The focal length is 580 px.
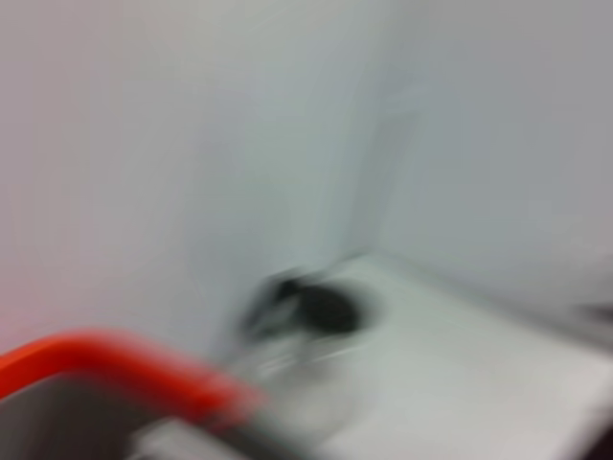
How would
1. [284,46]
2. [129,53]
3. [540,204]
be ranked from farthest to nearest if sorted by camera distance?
[540,204], [284,46], [129,53]

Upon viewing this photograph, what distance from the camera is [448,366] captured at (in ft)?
2.070

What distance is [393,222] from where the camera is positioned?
0.833 m

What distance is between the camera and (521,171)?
0.720 m

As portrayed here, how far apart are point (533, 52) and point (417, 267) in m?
0.297

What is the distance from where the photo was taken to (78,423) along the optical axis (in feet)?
1.253

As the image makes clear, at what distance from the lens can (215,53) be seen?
38.6 centimetres

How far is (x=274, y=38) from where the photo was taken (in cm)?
42.9

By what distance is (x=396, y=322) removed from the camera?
0.681m

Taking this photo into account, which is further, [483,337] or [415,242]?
[415,242]

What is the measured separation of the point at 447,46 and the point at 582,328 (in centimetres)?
38.4

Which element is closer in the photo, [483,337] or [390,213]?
[483,337]

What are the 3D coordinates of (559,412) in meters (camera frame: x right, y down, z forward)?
(0.264, 0.182, 0.599)

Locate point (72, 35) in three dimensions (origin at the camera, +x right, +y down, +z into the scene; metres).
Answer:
(-0.115, -0.100, 0.298)

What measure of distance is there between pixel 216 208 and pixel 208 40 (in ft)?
0.453

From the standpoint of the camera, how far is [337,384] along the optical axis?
23.08 inches

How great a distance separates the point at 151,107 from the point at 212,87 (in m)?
0.053

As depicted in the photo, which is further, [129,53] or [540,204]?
[540,204]

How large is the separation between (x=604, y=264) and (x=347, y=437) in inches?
15.86

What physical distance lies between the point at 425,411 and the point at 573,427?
14.9cm

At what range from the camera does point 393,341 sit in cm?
65.2

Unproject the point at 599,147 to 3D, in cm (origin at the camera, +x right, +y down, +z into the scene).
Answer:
(33.9, -9.8, 66.9)

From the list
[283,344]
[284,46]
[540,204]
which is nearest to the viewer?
[284,46]
